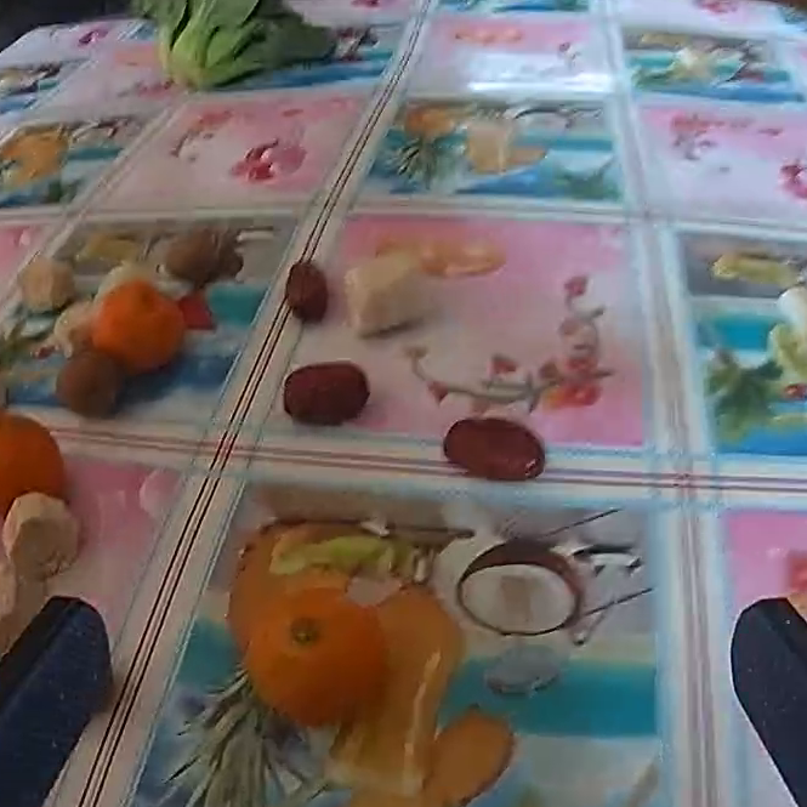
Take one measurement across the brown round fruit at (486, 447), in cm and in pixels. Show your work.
Real size: about 3.0 cm
Edge pixels: (443, 443), (546, 453)
Size in pixels = sqrt((546 - 443)^2 + (453 - 443)^2) = 103 px
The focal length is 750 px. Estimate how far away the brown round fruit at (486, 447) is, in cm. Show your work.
Distance = focal length * real size / size in pixels = 750 * 3.0 / 103 = 21.8 cm
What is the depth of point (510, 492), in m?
0.22
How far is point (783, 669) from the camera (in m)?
0.09
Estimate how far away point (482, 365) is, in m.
0.26
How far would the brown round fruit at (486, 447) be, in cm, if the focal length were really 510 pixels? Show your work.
Distance = focal length * real size / size in pixels = 510 * 3.0 / 103 = 14.9 cm
